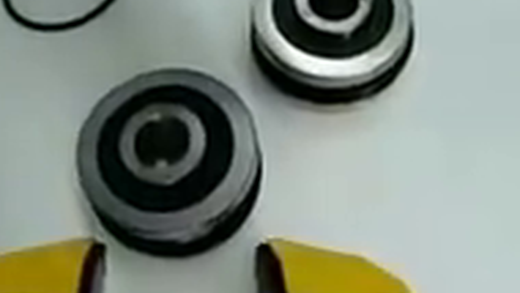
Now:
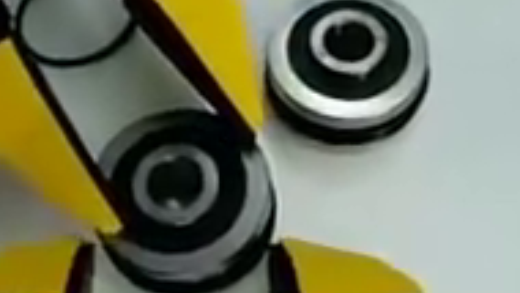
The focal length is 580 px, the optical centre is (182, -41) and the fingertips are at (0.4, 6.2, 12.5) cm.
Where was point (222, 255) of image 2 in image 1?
[207, 215]
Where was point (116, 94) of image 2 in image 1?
[103, 56]
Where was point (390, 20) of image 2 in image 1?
out of view
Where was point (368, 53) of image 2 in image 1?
[352, 12]
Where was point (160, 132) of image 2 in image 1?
[147, 92]
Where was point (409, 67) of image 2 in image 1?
[393, 27]
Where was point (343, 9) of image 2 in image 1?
out of view
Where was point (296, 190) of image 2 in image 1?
[282, 152]
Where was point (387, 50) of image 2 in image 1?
[371, 10]
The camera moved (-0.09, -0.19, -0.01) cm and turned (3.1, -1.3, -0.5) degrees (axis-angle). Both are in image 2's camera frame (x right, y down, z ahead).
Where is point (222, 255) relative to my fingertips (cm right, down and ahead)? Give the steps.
In image 1: (207, 215)
Lens distortion: too large to triangulate
Estimated depth: about 11.0 cm
Right of the camera: about 0.8 cm
Down from the camera: about 6.2 cm
Offset = (right, down, depth) - fingertips = (0.8, 6.2, 11.0) - (0.4, 6.2, 12.5) = (0.4, 0.0, -1.5) cm
Would closing now pinch that exact spot? yes
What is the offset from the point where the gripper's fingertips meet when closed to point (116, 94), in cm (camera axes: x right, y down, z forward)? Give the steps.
In image 1: (103, 56)
Lens distortion: small
Without the rotation = (103, 56) rotated by (-3.1, 1.3, 0.5) degrees = (115, 88)
Disparity in y = 88 - 94 = -6 px, too small to triangulate
Estimated depth: about 16.1 cm
Right of the camera = (x - centre x) * depth / focal length = (116 - 182) * 16.1 / 580 = -1.8 cm
Down from the camera = (y - centre y) * depth / focal length = (94 - (-41)) * 16.1 / 580 = 3.7 cm
Offset = (right, down, depth) - fingertips = (-1.8, 3.7, 16.1) - (0.4, 6.2, 12.5) = (-2.2, -2.5, 3.6) cm
Would closing now pinch that exact spot? no
